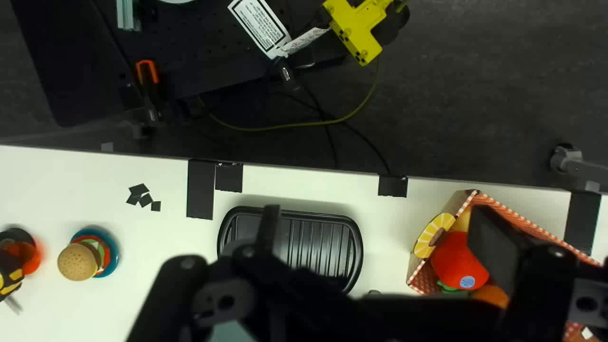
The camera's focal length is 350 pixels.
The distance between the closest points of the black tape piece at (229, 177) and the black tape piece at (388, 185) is 24.0 centimetres.
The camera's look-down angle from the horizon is 77°.
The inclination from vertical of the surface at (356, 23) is 66°.
